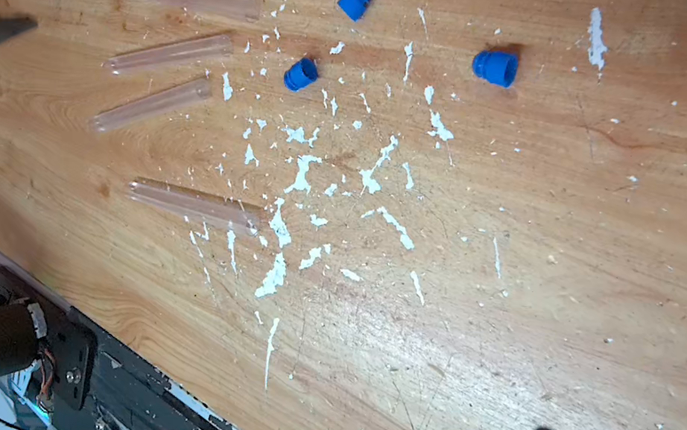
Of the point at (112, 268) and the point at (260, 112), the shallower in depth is the point at (260, 112).
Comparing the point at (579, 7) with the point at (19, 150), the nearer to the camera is the point at (579, 7).
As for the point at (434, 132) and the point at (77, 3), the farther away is the point at (77, 3).
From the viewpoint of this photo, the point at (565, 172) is 25 cm away.
